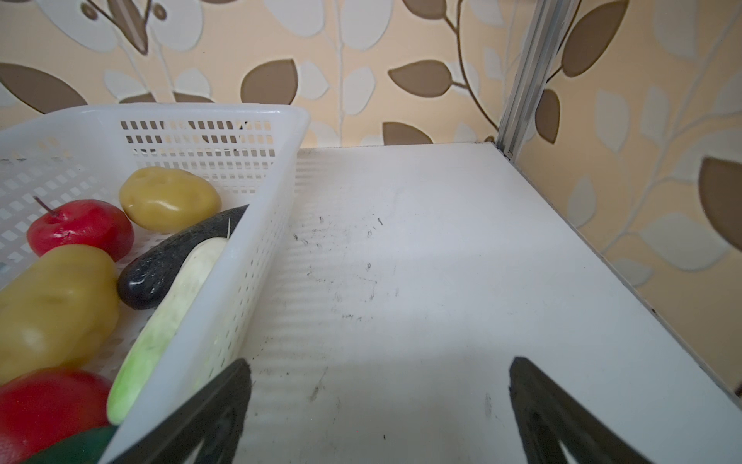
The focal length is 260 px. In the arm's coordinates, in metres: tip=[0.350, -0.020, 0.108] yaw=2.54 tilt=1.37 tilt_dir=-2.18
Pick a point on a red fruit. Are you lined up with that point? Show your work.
Red fruit: at (91, 223)
Spot straight below the gripper: (374, 449)
Error right in the image ≈ -0.236 m
Error up in the image ≈ 0.129 m
Image right, in the arm's axes = (cos(yaw), sin(yaw)) = (cos(2.54), sin(2.54)) = (-0.824, 0.566)
Image up, in the arm's axes = (-sin(yaw), cos(yaw)) = (-0.566, -0.824)
Move = error right · image right + error up · image up = -0.236 · (-0.824, 0.566) + 0.129 · (-0.566, -0.824) = (0.121, -0.240) m
Goal = tip + move = (0.350, -0.020) + (0.121, -0.240) = (0.471, -0.260) m
Length of the move = √(0.121² + (-0.240)²) = 0.269 m
Lined up (within 0.02 m)? 0.269 ≥ 0.02, so no
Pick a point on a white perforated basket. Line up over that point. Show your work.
White perforated basket: at (86, 168)
Spot straight below the gripper: (374, 449)
Error right in the image ≈ -0.281 m
Error up in the image ≈ 0.190 m
Image right, in the arm's axes = (cos(yaw), sin(yaw)) = (cos(2.54), sin(2.54)) = (-0.824, 0.566)
Image up, in the arm's axes = (-sin(yaw), cos(yaw)) = (-0.566, -0.824)
Move = error right · image right + error up · image up = -0.281 · (-0.824, 0.566) + 0.190 · (-0.566, -0.824) = (0.124, -0.316) m
Goal = tip + move = (0.350, -0.020) + (0.124, -0.316) = (0.474, -0.336) m
Length of the move = √(0.124² + (-0.316)²) = 0.339 m
Already lined up (within 0.02 m)? 0.339 ≥ 0.02, so no
